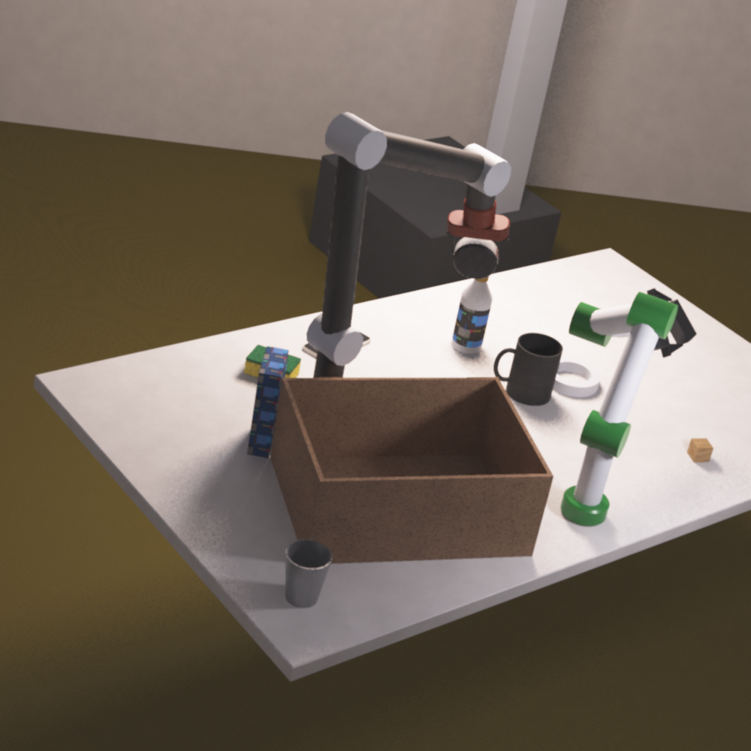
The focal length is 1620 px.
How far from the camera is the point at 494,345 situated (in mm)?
3360

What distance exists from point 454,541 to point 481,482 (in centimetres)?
12.5

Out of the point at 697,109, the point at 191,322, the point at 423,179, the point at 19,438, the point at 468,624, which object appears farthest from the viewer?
the point at 697,109

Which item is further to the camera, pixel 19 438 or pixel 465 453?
pixel 19 438

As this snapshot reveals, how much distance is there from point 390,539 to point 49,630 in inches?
43.72

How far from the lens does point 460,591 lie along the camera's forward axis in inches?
104.80

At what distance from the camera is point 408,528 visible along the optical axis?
105.02 inches

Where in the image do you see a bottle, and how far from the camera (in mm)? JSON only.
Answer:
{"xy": [472, 317], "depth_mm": 3270}

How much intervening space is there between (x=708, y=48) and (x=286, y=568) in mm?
3591

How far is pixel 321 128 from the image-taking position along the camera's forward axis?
5.648 m

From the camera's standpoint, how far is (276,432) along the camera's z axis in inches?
112.08

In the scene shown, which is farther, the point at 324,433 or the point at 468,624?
the point at 468,624

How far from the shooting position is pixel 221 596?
2583mm

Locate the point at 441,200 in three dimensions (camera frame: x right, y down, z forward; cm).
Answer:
(20.0, -52.5, 487.3)

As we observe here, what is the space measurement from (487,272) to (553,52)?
174.1 cm

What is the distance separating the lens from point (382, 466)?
292.2 centimetres

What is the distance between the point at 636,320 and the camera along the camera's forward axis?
2.790 metres

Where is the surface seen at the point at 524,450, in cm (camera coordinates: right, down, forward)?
(25.6, 13.0, 278.5)
